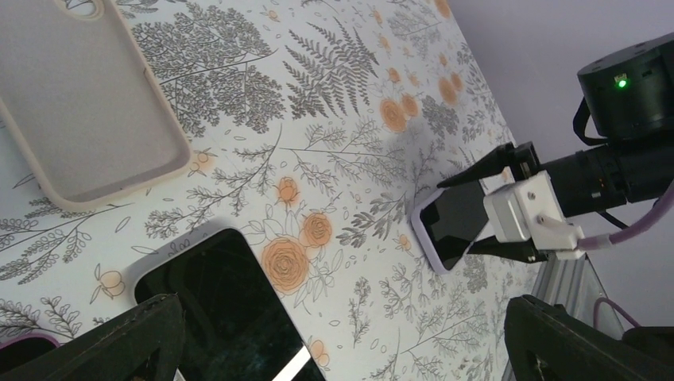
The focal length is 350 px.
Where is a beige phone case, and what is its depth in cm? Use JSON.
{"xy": [90, 119], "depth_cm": 19.3}
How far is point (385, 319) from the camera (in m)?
0.297
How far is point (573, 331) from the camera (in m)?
0.069
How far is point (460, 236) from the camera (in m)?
0.385
